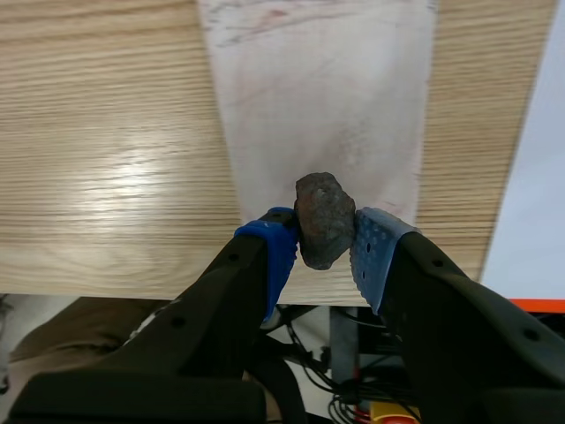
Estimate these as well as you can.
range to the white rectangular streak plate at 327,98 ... 0.104 metres
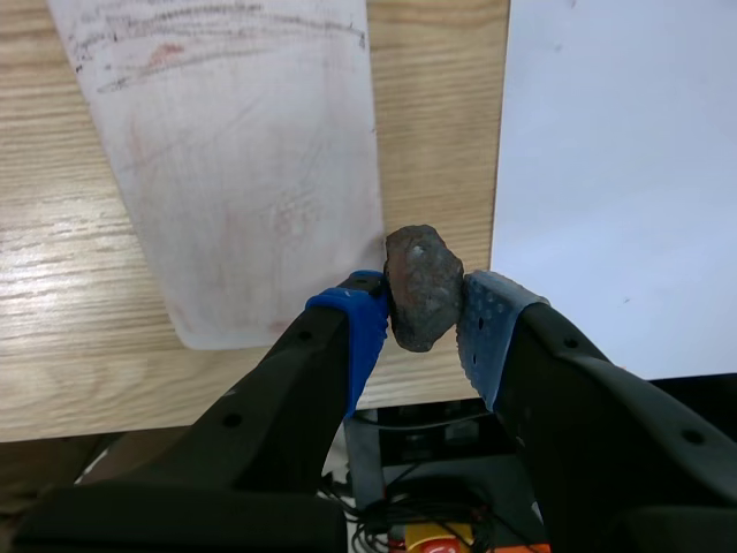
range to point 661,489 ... 0.072 metres
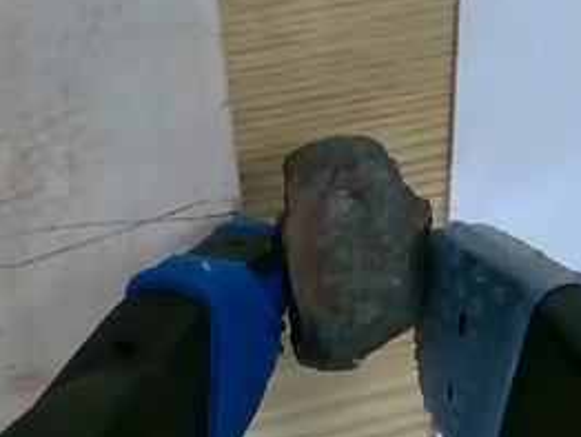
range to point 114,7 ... 0.098 metres
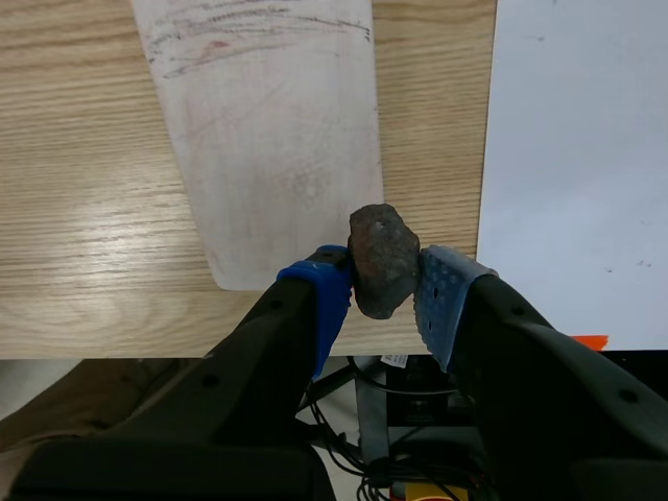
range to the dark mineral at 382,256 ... 0.126 metres
